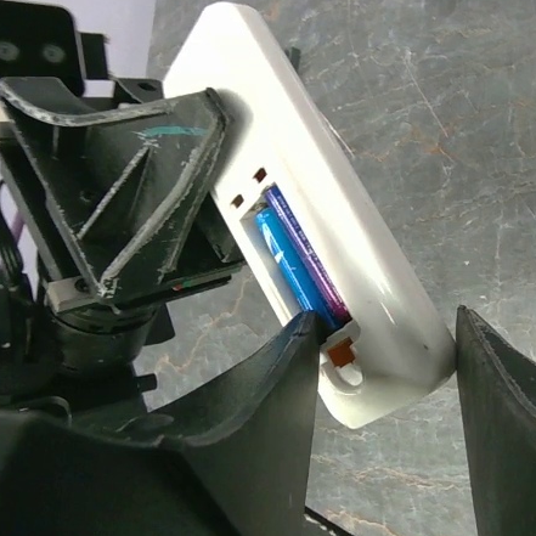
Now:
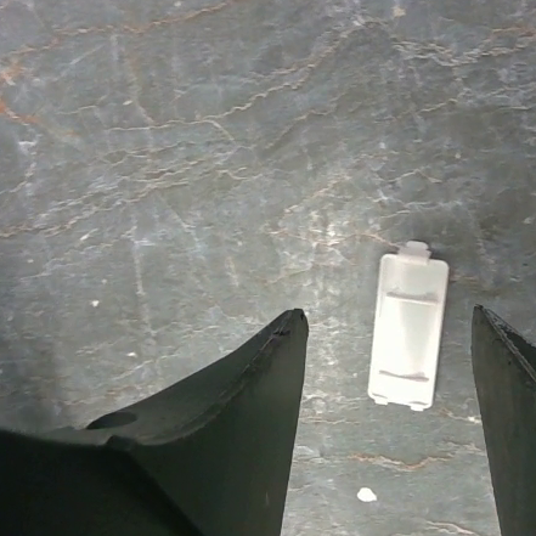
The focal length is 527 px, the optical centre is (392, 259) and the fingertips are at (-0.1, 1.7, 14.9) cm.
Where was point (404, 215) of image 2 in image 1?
out of view
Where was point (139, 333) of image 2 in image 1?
[490, 283]
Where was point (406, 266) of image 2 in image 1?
out of view
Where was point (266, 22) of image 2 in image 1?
out of view
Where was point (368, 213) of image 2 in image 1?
out of view
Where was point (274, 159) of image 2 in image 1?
out of view
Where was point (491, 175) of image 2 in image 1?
out of view
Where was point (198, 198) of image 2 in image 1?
out of view
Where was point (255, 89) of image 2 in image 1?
out of view
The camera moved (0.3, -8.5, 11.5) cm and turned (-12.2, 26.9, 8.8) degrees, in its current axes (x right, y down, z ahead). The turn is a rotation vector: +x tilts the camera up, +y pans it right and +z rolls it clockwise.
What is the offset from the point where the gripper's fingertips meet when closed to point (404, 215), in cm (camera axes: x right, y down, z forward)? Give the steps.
Match in image 1: out of view, so can't triangulate
Depth: about 18.5 cm
Right of the camera = (x - centre x) * depth / focal length = (404 - 392) * 18.5 / 527 = 0.4 cm
Down from the camera = (y - centre y) * depth / focal length = (215 - 259) * 18.5 / 527 = -1.5 cm
From the fingertips = (right, down, depth) - fingertips = (0.4, -1.5, 18.5) - (-0.1, 1.7, 14.9) = (0.5, -3.2, 3.6) cm
Between the fingers? no
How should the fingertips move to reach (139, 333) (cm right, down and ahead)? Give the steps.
Match in image 1: (490, 283)
Lens distortion: small
Corrected for the turn = (490, 283) rotated by (12.2, -26.9, -8.8) degrees = (230, 171)
Disparity in y = 171 - 333 = -162 px
Pixels from centre = 171 - 259 = -88 px
Depth = (focal length * move down - pixels from centre * move ahead) / disparity = (527 * (-8.5) - (-88) * 11.5) / (-162) = (-4479.5 - (-1012)) / (-162) = -3467.5 / (-162) = 21.4 cm
Right of the camera = (x - centre x) * depth / focal length = (139 - 392) * 21.4 / 527 = -10.3 cm
Down from the camera = (y - centre y) * depth / focal length = (333 - 259) * 21.4 / 527 = 3.0 cm
From the fingertips = (right, down, depth) - fingertips = (-10.3, 3.0, 21.4) - (-0.1, 1.7, 14.9) = (-10.2, 1.3, 6.5) cm
Between the fingers? no
